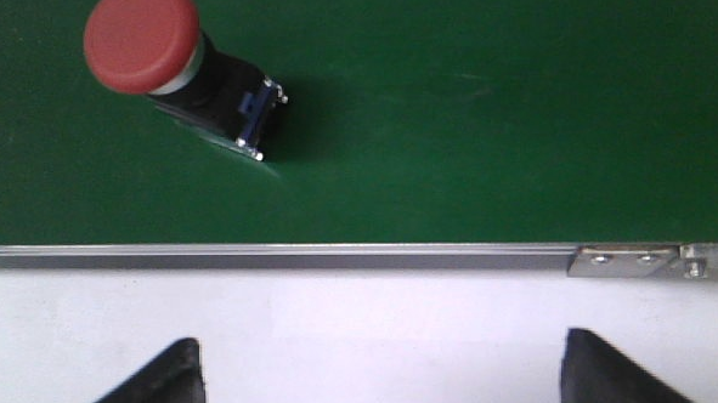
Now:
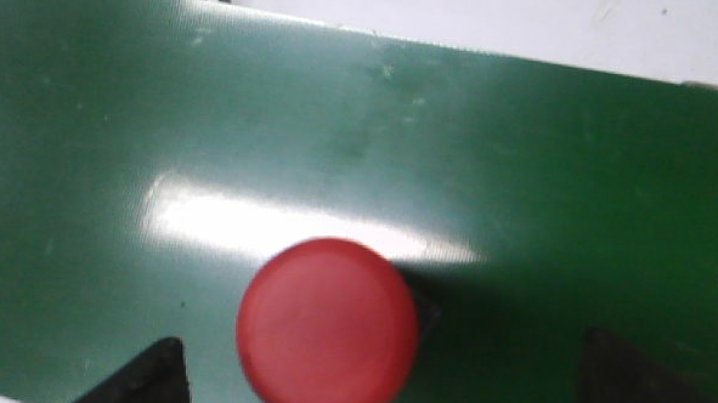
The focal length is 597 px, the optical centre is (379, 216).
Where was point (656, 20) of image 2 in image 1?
out of view
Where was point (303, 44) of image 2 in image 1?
out of view
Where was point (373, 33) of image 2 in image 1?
out of view
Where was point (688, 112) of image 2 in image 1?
out of view
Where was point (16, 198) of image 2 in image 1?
[82, 103]
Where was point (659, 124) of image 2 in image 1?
out of view
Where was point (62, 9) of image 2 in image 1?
out of view
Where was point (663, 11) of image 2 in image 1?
out of view
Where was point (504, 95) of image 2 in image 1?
out of view
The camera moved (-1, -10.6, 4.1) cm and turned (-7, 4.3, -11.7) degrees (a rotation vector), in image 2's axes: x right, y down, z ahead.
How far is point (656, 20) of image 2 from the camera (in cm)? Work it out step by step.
In image 1: out of view, so can't triangulate
Depth: about 26.7 cm
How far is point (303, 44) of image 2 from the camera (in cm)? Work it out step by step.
In image 1: out of view, so can't triangulate
Depth: about 20.9 cm
